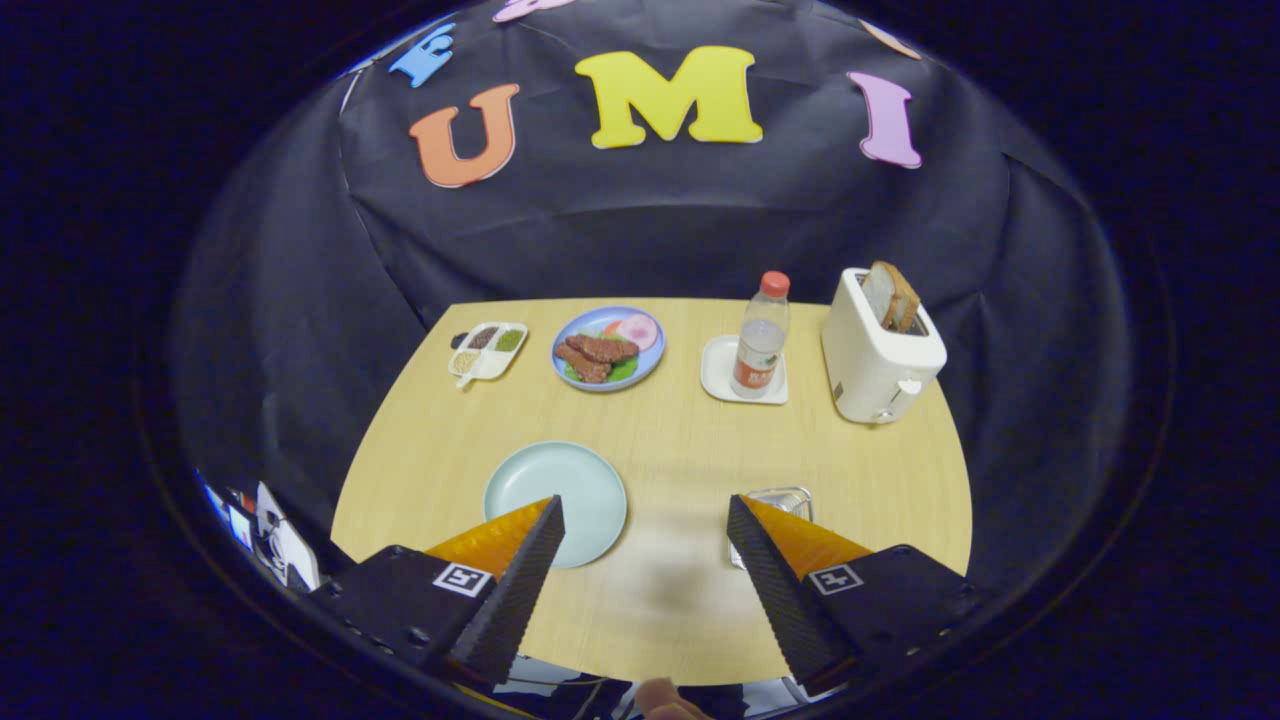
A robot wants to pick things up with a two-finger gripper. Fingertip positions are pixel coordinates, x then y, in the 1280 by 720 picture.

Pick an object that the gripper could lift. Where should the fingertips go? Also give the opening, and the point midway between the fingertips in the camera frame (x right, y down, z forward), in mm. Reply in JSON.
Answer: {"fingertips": [[739, 297], [801, 300]], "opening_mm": 72, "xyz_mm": [136, -85, 334]}

